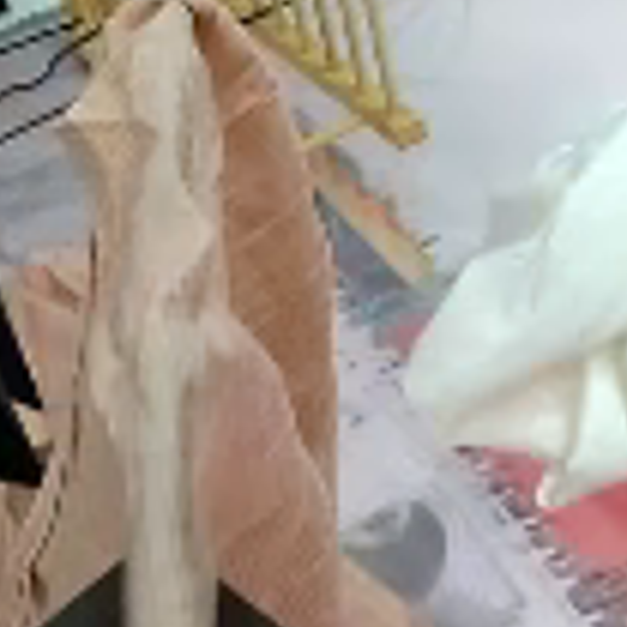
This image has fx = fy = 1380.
What depth would a depth sensor at the camera report for the point at <364, 509>? Measure in mm. -> That's 646 mm.
What depth would a depth sensor at the camera report for the point at <69, 33>? Measure in mm. -> That's 1132 mm.
What depth would a depth sensor at the camera report for the point at <304, 69>? Measure in mm. -> That's 949 mm.
What depth would a depth sensor at the camera report for the point at <575, 87>? Measure in mm. -> That's 895 mm.
What depth would a depth sensor at the camera report for the point at <617, 388>? Measure in mm. -> That's 637 mm.
